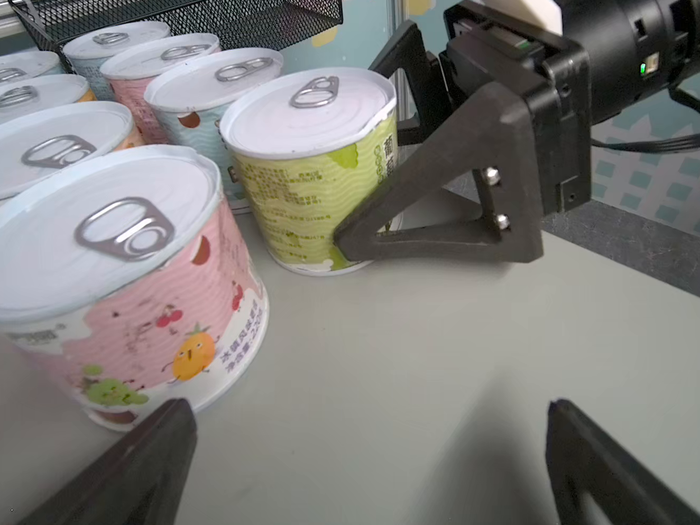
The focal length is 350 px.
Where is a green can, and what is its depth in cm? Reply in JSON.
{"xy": [311, 130], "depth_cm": 13.6}
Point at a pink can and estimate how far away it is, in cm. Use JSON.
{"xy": [107, 273], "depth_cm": 9.2}
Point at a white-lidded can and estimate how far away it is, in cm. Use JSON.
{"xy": [149, 60], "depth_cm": 23.1}
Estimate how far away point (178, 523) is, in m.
0.10
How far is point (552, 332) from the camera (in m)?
0.13
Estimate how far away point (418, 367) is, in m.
0.13
